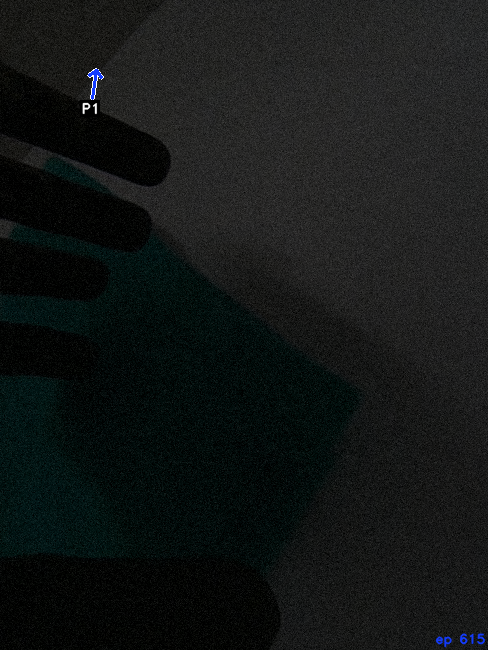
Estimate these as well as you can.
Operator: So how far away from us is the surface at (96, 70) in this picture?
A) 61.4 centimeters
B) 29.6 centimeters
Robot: A)
